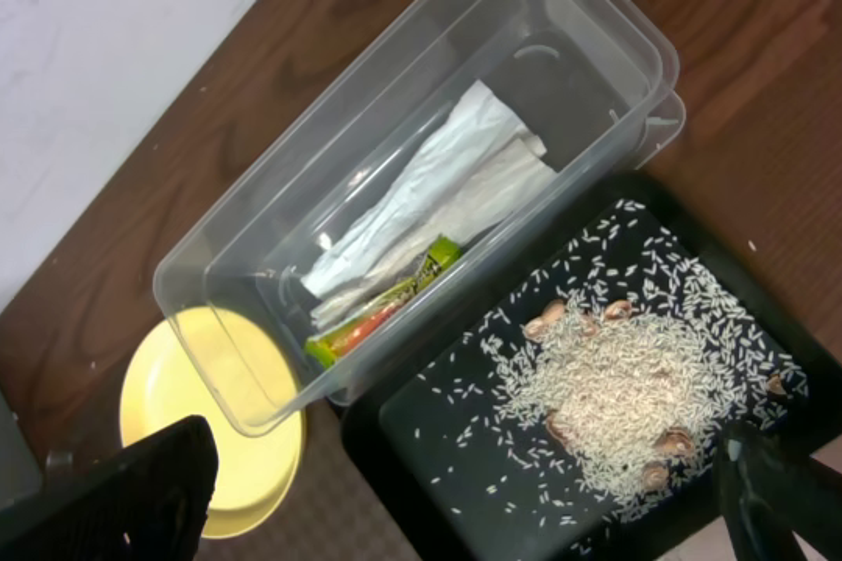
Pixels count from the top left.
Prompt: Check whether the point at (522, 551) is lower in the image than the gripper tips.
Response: Yes.

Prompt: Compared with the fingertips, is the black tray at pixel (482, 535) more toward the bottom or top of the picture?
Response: The black tray at pixel (482, 535) is nearer the bottom of the picture than the fingertips.

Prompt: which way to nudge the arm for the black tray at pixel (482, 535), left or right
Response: The black tray at pixel (482, 535)? right.

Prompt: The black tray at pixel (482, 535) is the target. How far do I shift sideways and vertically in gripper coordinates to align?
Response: The gripper should go 1.6 cm right and 24.2 cm down.

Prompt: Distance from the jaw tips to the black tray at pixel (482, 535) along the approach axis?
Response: 17.7 cm from the fingertips.

